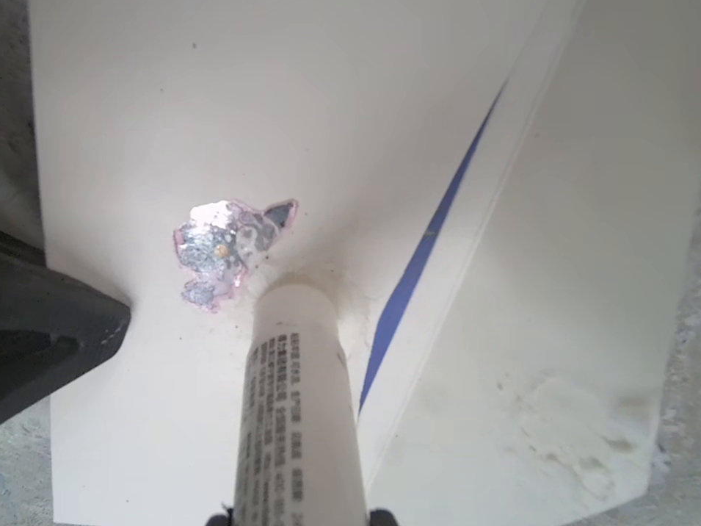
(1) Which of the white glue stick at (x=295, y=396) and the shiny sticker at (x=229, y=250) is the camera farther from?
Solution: the shiny sticker
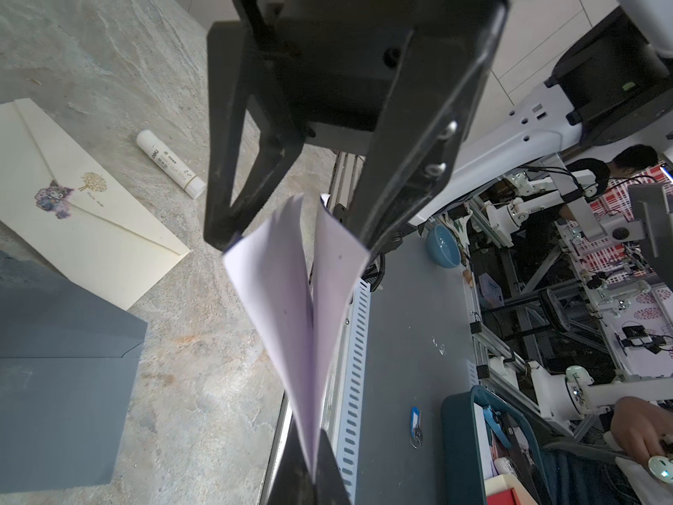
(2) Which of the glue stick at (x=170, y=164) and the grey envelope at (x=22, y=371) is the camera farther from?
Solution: the glue stick
